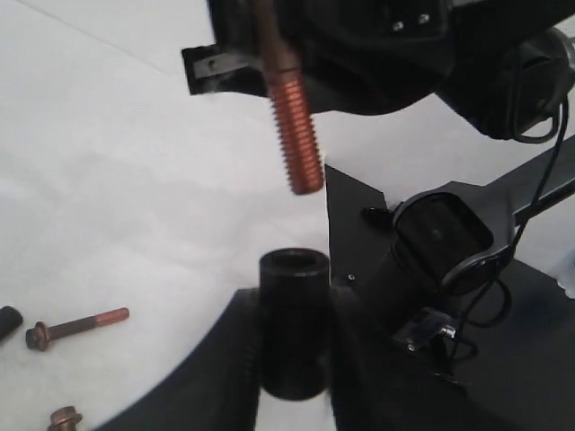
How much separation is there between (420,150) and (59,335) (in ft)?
2.01

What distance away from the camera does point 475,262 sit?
0.38 m

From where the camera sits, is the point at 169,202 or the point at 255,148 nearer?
the point at 169,202

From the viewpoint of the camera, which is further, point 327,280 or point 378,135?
point 378,135

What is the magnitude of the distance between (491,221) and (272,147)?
37.4cm

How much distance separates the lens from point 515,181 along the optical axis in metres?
0.41

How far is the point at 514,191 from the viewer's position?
40.4 centimetres

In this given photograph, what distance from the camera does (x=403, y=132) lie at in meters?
0.74

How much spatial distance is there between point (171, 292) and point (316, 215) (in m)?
0.26

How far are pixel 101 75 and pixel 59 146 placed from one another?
178 mm

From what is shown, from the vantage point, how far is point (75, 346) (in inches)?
12.64

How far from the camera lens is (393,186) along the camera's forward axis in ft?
2.64

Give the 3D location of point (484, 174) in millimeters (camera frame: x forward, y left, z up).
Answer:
(774, -341, 38)

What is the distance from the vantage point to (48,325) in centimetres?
32.3

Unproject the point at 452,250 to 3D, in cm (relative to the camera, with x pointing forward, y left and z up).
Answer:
(40.3, -14.8, -4.9)

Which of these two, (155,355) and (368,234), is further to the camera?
(368,234)

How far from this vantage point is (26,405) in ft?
0.92
